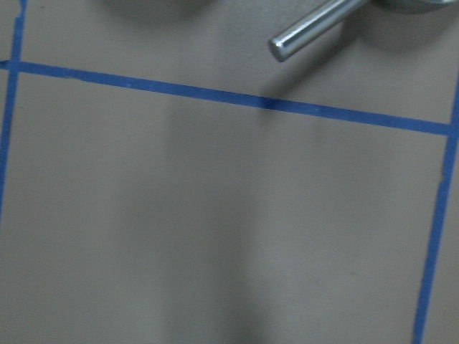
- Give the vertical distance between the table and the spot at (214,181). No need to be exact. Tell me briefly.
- Its height is 0 cm.
